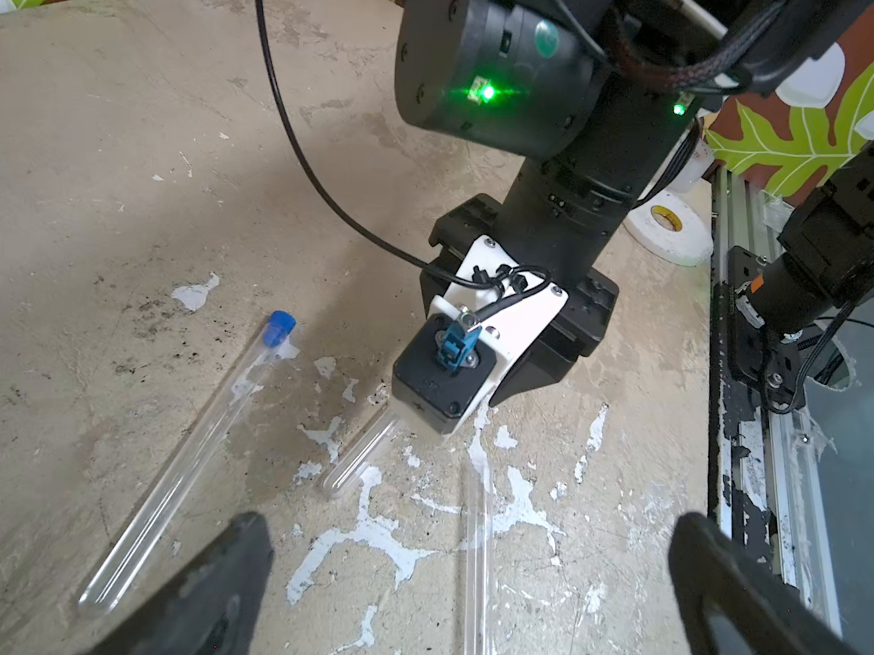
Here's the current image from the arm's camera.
Facing the same way as the lens, would the blue stopper at [279, 327] be off to your left or right?
Left.
If you push the stoppered tube at [184, 466] toward the centre of the photo, on which side of it are you, left or right?
Left.
In a Cartesian frame with y pointing up over the image, would subtracting the y of the blue stopper at [279, 327] from the y of the stoppered tube at [184, 466] give a positive or negative number?
Negative.
Swiping the blue stopper at [279, 327] toward the gripper: left or right, from the camera's view?
Right.
